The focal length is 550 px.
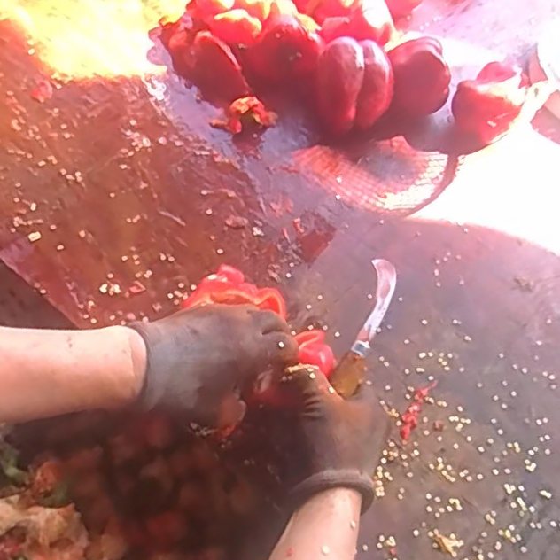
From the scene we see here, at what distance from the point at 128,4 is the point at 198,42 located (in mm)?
183

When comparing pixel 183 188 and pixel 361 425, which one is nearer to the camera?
pixel 361 425

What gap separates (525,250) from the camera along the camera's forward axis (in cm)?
60.6

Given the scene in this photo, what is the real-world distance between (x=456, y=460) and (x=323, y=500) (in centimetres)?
16.5

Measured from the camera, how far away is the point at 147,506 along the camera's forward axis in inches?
24.37

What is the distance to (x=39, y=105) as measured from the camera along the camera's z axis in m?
0.68

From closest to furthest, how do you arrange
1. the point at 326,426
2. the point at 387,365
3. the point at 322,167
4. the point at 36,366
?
the point at 36,366 → the point at 326,426 → the point at 387,365 → the point at 322,167

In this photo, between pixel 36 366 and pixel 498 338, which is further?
pixel 498 338

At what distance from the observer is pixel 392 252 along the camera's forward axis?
0.59 m

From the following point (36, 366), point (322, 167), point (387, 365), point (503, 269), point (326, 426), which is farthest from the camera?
point (322, 167)

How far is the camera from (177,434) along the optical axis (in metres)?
0.65

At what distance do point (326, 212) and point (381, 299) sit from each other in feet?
0.51

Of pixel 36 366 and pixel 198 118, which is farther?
pixel 198 118

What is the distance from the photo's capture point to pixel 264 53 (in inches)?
26.13

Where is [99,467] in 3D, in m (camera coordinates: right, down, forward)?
(-0.210, 0.218, 0.644)

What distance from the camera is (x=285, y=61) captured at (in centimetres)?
66.9

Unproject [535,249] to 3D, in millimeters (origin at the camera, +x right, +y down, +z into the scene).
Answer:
(281, -34, 606)

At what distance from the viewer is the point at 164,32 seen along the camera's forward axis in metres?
0.73

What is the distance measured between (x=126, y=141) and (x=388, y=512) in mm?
491

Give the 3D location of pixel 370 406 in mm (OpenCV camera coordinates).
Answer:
(73, 102, 445)

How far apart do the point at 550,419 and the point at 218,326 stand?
0.32 meters

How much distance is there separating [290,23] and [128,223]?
30.3 cm

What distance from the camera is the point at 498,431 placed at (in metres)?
0.50
